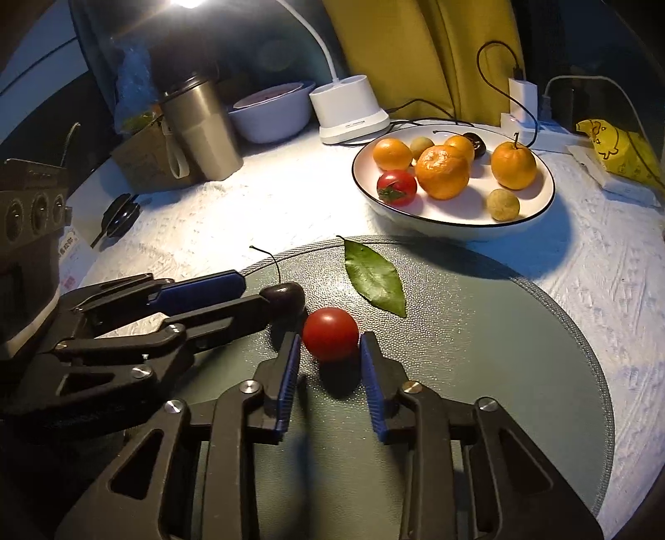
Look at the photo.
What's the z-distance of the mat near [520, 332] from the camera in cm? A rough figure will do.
11 centimeters.
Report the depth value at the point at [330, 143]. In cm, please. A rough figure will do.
32 centimeters.
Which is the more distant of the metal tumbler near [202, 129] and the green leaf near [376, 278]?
The metal tumbler.
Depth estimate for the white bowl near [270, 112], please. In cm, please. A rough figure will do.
31 centimeters.
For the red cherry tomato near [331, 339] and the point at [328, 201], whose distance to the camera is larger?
The point at [328, 201].
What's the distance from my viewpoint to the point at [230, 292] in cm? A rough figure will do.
14 centimeters.
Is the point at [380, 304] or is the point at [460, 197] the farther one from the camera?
The point at [460, 197].
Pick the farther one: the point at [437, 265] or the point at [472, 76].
The point at [472, 76].
